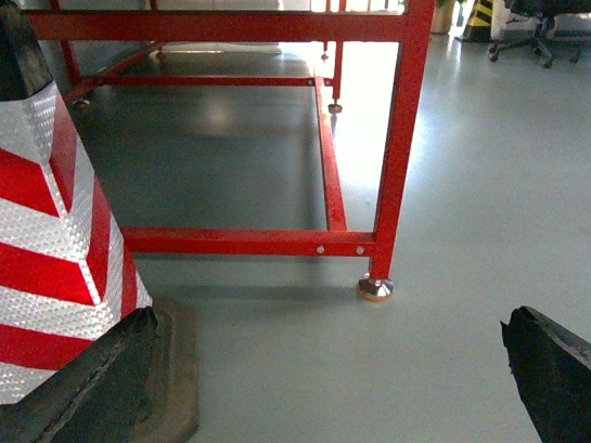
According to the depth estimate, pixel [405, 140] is 770 millimeters from the camera.
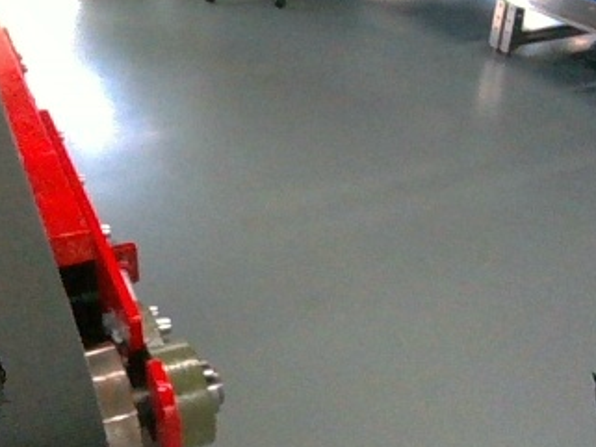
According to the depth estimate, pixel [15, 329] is 432 millimeters from the camera.
